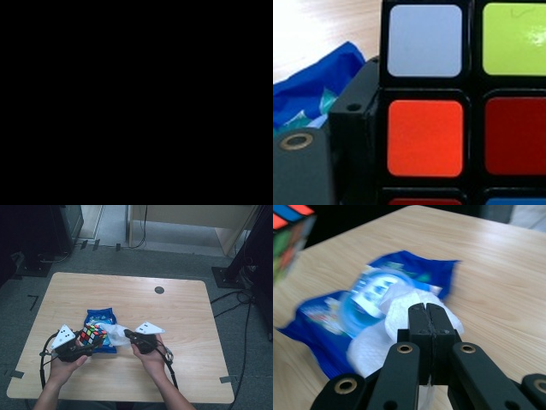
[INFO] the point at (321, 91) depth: 27 cm
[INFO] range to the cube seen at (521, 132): 7 cm
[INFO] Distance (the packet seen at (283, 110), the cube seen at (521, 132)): 22 cm
